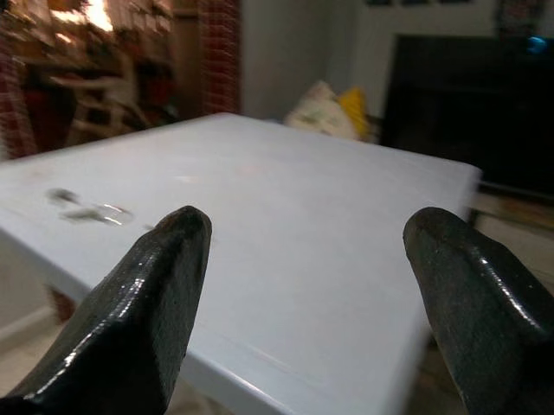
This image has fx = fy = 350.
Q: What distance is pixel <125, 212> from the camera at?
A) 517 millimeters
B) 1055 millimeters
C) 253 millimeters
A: A
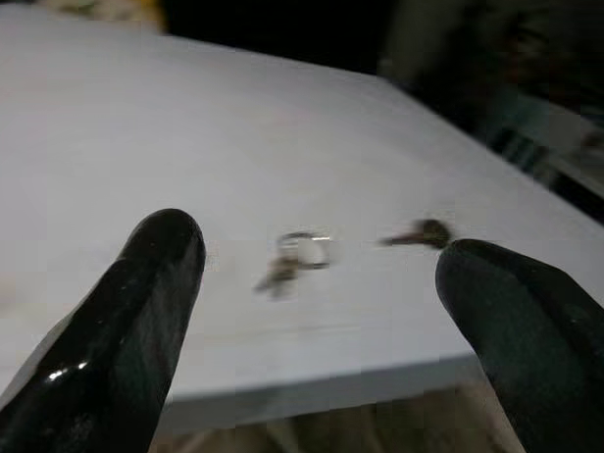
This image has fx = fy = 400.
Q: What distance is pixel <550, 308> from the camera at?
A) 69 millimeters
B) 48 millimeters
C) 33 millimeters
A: A
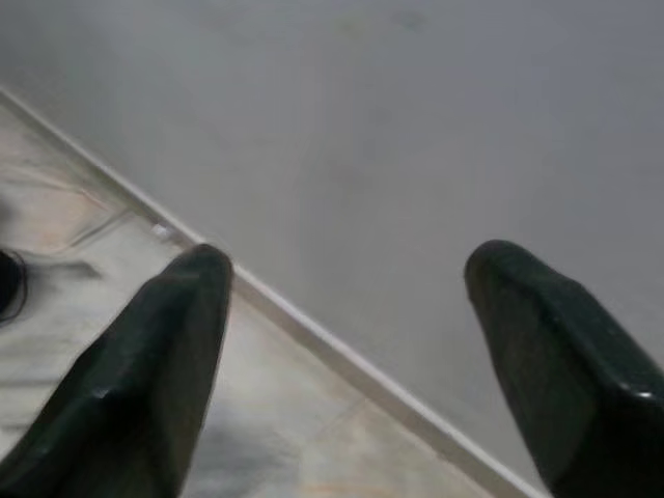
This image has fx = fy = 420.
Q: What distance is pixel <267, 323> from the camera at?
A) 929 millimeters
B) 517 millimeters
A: A
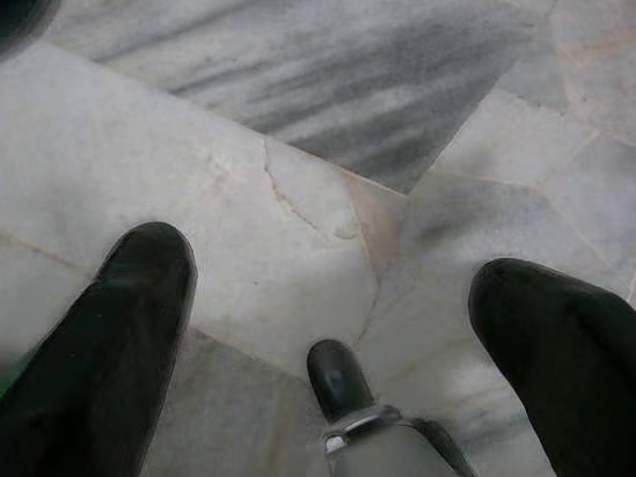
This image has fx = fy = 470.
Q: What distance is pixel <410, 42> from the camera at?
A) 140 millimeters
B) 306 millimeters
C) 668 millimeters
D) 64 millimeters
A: C
